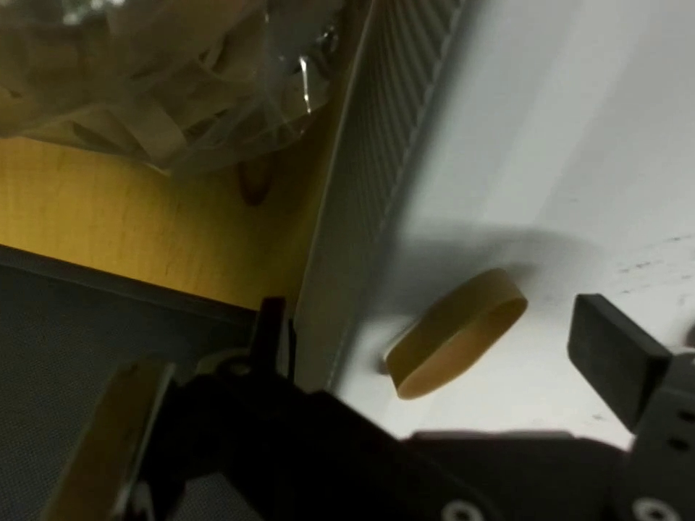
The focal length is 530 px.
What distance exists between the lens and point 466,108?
0.436 feet

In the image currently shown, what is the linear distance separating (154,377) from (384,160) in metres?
0.104

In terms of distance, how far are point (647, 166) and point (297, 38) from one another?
10.4 cm

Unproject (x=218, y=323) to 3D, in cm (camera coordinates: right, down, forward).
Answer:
(-9.7, 4.7, 40.0)

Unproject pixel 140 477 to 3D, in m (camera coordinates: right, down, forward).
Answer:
(-0.033, 0.035, 0.085)

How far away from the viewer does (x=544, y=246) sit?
6.25 inches

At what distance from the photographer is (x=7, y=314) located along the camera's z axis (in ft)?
1.199

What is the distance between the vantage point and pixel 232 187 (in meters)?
0.339

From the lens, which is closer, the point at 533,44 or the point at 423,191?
the point at 533,44

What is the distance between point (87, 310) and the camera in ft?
1.259

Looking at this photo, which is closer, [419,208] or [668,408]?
[668,408]

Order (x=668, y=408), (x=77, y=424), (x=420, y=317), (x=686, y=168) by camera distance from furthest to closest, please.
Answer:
(x=77, y=424), (x=420, y=317), (x=686, y=168), (x=668, y=408)

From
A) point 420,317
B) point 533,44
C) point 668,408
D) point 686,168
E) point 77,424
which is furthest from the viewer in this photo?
point 77,424

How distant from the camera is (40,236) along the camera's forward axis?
0.374 m

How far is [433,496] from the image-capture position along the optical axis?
0.074 m

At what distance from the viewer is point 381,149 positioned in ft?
0.606

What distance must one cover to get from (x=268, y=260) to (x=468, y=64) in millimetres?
265

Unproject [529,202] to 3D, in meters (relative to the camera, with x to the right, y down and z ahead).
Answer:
(0.051, -0.016, 0.150)

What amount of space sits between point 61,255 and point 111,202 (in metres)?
0.069

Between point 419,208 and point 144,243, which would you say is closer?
point 419,208

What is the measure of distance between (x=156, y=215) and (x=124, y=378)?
0.269 meters

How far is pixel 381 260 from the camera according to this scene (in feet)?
0.553

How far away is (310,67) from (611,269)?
0.112 m
